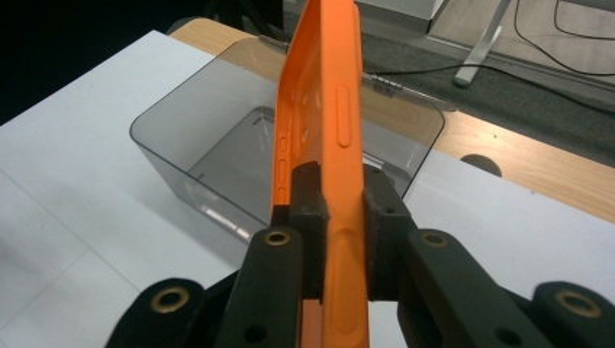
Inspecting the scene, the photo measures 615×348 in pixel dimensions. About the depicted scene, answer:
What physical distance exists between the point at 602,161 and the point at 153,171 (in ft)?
4.932

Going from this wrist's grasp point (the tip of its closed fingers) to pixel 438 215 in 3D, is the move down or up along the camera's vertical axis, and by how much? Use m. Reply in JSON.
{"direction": "down", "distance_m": 0.036}

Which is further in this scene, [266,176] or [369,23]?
[369,23]

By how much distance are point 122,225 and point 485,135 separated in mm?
444

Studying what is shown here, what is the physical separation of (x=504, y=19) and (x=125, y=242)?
80.62 inches

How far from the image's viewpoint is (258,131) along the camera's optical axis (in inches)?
15.52

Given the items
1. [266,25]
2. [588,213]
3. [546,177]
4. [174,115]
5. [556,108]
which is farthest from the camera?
[266,25]

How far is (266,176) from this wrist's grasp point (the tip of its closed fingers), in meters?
0.249

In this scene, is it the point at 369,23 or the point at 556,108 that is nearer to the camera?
the point at 556,108

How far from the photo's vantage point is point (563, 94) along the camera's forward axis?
136.1cm

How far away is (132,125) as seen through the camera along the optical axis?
271 millimetres

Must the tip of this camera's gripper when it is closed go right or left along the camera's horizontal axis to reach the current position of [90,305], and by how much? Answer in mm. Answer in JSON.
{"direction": "left", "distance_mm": 205}

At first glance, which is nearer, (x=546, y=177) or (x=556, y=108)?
(x=546, y=177)

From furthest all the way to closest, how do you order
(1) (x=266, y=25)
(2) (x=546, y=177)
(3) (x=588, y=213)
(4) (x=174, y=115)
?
(1) (x=266, y=25), (2) (x=546, y=177), (3) (x=588, y=213), (4) (x=174, y=115)

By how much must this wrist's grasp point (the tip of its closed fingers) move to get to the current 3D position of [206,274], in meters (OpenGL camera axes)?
(-0.103, -0.089, -0.183)

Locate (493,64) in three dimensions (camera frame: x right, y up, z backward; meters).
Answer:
(0.889, 0.518, -1.489)

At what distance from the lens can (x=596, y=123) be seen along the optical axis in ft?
4.151

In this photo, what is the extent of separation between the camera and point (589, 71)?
1.431m

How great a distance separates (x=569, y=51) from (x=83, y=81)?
6.467ft

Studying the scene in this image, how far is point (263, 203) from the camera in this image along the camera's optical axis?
0.335 m

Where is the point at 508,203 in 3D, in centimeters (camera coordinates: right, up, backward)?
(21.0, -3.2, -32.6)

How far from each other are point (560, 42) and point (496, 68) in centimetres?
41.9

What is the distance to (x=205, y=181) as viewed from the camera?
1.159ft

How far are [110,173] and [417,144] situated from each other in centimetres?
36.1

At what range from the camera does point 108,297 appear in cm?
28.7

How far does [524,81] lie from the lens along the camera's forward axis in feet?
4.640

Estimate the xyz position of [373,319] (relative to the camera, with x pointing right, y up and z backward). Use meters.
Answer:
(0.057, -0.125, -0.268)
